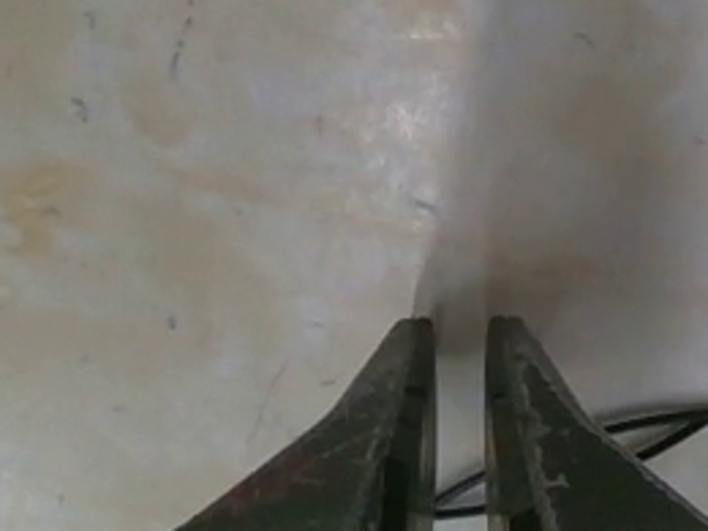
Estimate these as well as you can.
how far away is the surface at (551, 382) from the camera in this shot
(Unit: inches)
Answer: 4.7 inches.
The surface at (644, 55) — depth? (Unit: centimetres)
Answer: 13.2 centimetres.
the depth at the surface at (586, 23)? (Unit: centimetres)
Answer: 13.2 centimetres.
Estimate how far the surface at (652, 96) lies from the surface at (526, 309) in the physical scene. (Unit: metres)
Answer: 0.032 metres.
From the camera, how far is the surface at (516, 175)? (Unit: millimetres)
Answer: 142 millimetres.
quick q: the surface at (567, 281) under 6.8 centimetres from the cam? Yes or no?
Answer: No.
